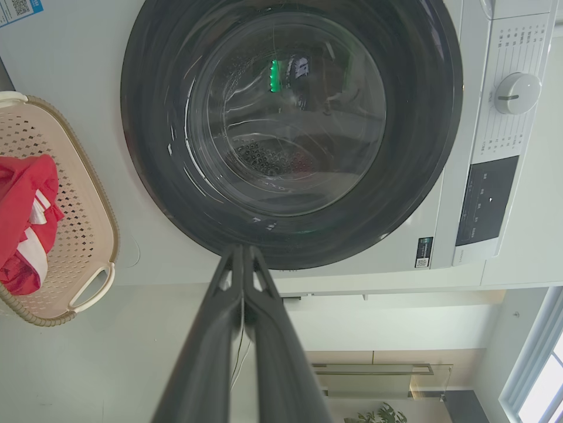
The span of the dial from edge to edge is 5 cm.
